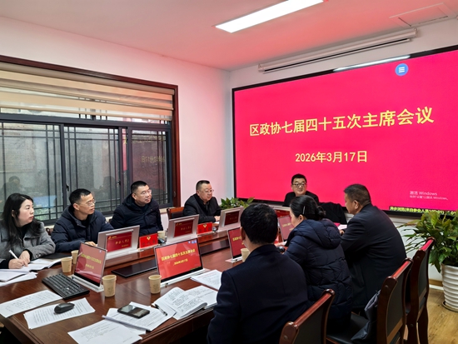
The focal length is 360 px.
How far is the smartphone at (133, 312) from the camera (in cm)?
177.1
